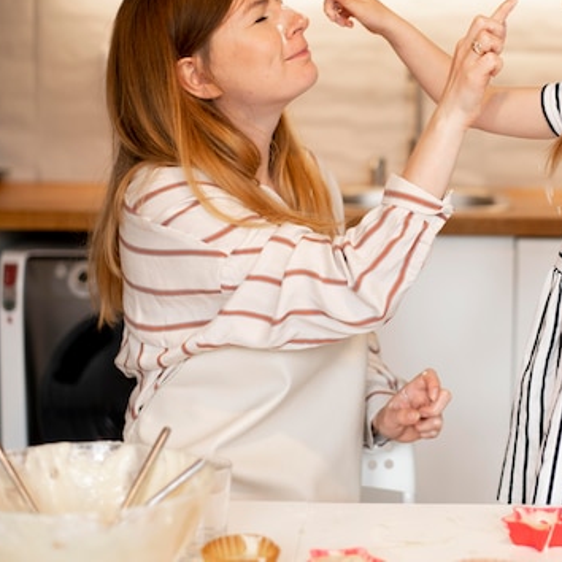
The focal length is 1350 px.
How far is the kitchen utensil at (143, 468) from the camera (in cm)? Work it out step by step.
Edge pixels: (167, 427), (125, 508)
True size ≈ 7.7 cm
Size in the image = √((167 - 125)² + (508 - 427)²) = 91 px
Depth = focal length × true size / size in the image = 1350 × 7.7 / 91 = 114.2 cm
